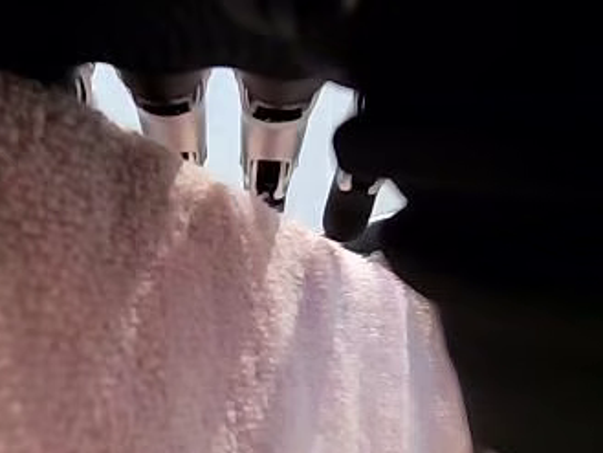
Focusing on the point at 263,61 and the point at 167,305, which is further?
the point at 167,305

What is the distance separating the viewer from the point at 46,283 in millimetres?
90

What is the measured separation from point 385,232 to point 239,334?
0.064 metres

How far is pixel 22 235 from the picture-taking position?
8.9 centimetres

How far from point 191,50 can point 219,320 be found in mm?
58

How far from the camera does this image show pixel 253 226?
135mm

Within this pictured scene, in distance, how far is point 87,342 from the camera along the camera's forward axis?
94mm

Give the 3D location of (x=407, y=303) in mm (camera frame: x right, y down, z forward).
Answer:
(34, 25, 187)

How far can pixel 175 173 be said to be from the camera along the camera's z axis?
0.386 ft

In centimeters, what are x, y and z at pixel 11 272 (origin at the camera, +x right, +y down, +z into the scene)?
(-4.6, 0.7, 8.6)

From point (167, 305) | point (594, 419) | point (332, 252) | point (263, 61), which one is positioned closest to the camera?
point (594, 419)

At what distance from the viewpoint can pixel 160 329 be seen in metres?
0.108

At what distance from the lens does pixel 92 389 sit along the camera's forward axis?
0.093m

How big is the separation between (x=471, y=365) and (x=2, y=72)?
84mm

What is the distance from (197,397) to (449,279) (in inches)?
2.57

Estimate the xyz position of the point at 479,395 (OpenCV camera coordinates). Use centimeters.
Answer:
(2.4, 2.3, 8.0)

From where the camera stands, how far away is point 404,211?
0.239 feet

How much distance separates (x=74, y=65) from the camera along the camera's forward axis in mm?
93

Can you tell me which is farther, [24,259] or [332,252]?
[332,252]

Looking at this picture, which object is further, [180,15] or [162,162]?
[162,162]

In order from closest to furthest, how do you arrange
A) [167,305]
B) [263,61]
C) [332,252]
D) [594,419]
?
1. [594,419]
2. [263,61]
3. [167,305]
4. [332,252]

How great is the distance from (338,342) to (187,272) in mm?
59

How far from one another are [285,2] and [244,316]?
7.8 cm
